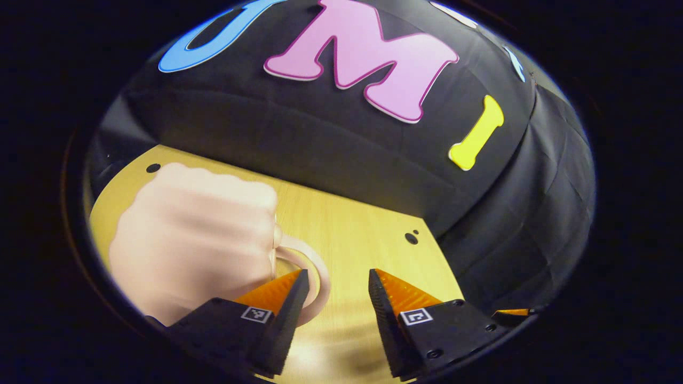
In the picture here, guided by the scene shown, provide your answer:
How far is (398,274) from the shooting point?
0.39 metres

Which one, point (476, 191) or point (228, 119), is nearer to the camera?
point (228, 119)

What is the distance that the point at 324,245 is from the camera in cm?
38.7

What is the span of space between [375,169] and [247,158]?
35.1 cm

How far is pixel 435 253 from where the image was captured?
1.689 feet

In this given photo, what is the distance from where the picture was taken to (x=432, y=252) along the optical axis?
1.690ft

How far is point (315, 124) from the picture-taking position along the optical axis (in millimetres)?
337

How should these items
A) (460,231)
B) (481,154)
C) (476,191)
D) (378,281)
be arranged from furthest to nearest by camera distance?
(460,231), (476,191), (481,154), (378,281)

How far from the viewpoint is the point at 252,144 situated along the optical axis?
374mm

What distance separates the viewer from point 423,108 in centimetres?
31.6

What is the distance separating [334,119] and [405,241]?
0.45 m

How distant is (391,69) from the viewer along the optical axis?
0.818 feet

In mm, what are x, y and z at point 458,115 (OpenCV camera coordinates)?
(318, -244, 331)

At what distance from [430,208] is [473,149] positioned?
0.30m

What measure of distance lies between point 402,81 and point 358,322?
569mm

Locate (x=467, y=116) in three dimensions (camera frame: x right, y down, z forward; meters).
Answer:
(0.359, -0.255, 0.333)

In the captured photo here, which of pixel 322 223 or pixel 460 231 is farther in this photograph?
pixel 460 231

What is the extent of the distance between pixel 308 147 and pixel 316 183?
132 mm

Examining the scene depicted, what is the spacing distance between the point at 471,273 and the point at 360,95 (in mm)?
938

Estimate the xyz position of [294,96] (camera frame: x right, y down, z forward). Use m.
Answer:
(-0.093, -0.227, 0.285)

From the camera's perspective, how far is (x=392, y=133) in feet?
1.18

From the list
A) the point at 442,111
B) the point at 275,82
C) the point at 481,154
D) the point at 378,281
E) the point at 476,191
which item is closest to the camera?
the point at 378,281

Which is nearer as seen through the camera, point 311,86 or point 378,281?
point 378,281
